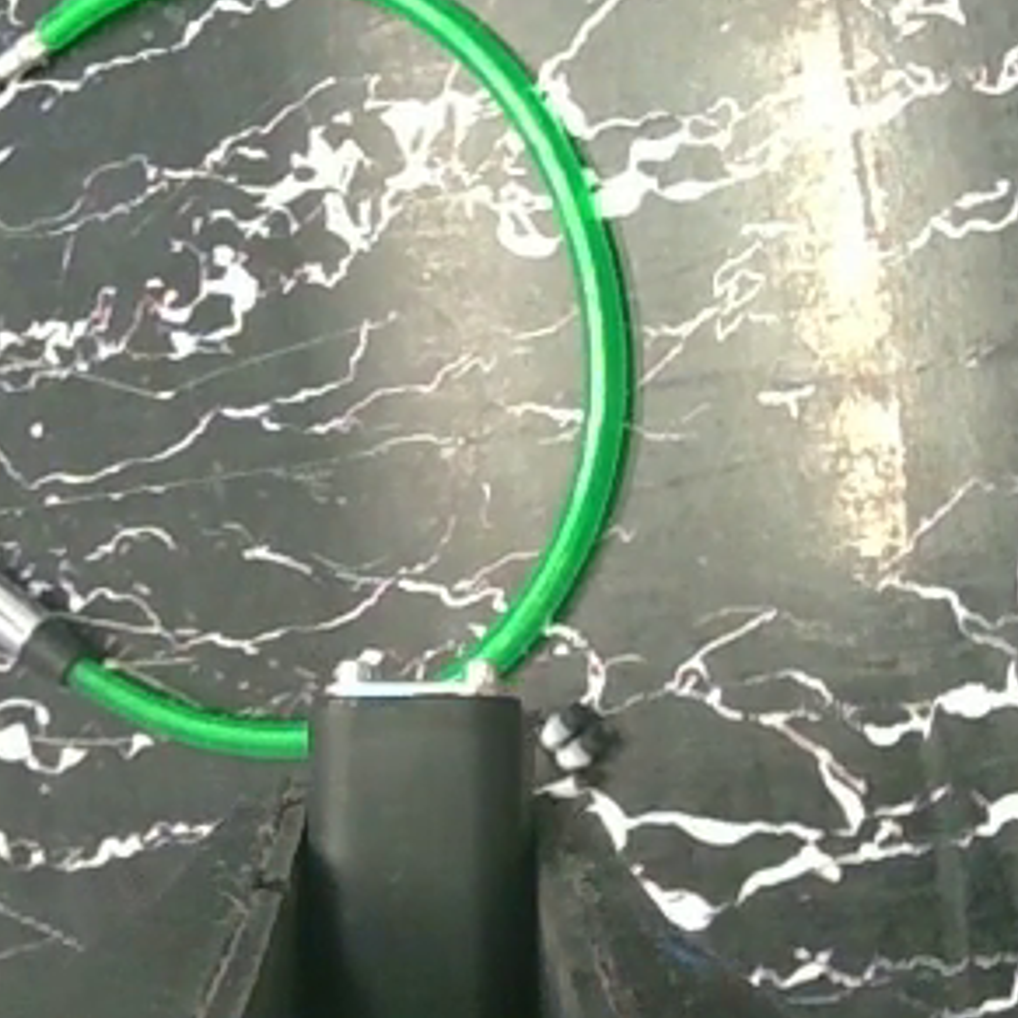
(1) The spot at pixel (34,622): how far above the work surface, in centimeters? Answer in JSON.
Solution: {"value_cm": 1.5}
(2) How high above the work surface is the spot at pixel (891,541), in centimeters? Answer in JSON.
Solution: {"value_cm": 0.0}
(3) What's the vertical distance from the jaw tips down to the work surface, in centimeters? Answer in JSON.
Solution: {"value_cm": 31.5}
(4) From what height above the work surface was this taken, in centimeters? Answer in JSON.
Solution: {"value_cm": 44.5}
